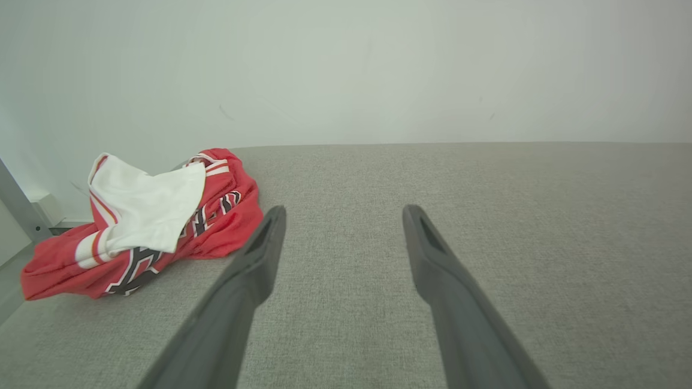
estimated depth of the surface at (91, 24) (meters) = 0.581
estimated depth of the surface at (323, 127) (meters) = 0.659
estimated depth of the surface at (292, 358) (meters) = 0.186
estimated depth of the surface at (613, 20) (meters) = 0.546
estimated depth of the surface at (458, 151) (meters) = 0.438
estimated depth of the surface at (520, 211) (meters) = 0.292
